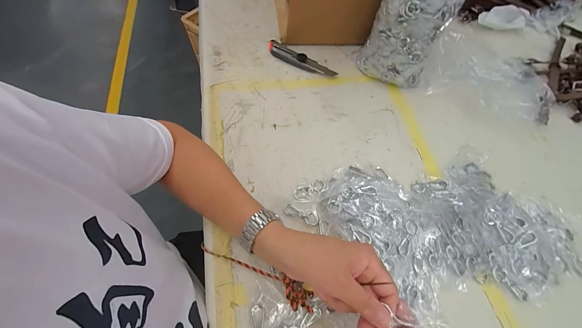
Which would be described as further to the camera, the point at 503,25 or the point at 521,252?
the point at 503,25

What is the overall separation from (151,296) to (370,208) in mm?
305

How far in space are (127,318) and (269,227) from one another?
0.157 m

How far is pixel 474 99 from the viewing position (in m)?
0.536

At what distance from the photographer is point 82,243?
0.196 m

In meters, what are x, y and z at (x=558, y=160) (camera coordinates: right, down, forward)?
(0.517, -0.008, 0.510)

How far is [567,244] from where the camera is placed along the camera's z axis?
418 millimetres

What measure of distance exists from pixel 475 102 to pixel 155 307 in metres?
0.634

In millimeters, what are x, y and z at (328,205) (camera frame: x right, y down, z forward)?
(59, 66, 420)

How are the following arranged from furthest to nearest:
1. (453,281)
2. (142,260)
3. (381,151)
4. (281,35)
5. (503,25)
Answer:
(503,25)
(281,35)
(381,151)
(453,281)
(142,260)

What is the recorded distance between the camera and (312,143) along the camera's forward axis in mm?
490

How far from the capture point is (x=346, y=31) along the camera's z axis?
619 millimetres

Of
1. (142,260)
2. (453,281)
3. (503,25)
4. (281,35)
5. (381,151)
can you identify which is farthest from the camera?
(503,25)

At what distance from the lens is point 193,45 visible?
1200 mm

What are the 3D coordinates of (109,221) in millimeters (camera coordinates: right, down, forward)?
(-159, 50, 231)

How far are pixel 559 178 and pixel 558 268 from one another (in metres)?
0.188

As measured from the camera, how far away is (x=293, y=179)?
0.448 meters

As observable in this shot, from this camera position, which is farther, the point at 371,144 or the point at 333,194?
the point at 371,144

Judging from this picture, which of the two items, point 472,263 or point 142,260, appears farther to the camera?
point 472,263

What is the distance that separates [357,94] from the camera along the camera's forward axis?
0.560 meters

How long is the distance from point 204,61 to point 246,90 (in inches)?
4.91

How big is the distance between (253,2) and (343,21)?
0.885ft

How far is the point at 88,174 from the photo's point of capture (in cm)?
22.4
